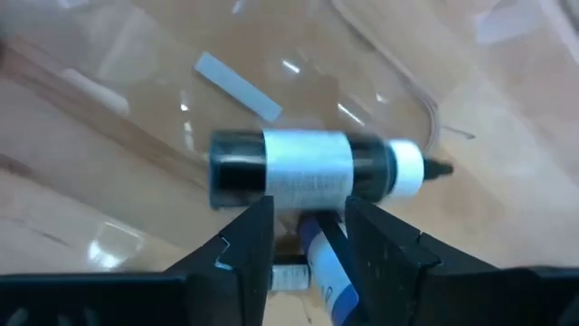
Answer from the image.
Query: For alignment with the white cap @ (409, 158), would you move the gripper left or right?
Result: Hmm, right.
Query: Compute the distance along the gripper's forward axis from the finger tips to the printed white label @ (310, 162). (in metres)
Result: 0.026 metres or so.
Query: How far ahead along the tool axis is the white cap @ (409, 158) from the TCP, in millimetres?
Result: 38 millimetres along the approach axis.
